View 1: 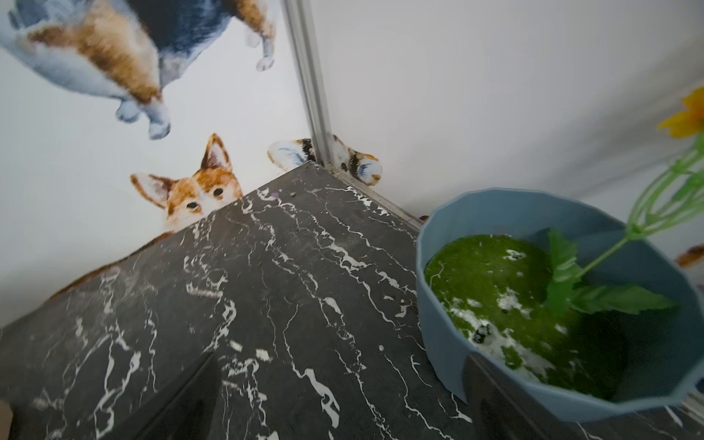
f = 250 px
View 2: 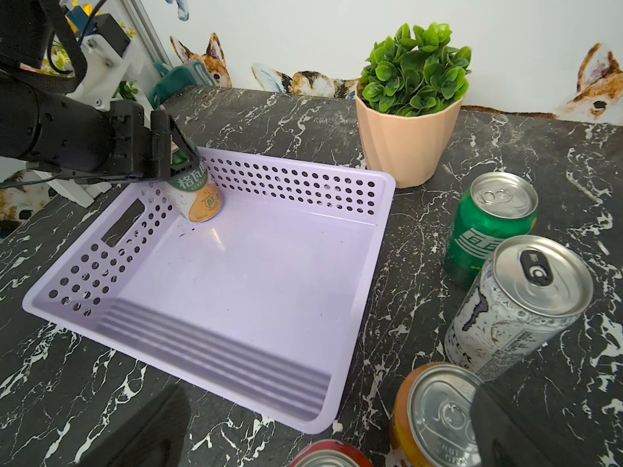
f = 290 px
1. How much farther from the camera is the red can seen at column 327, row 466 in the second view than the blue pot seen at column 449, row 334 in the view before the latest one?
2.9 centimetres
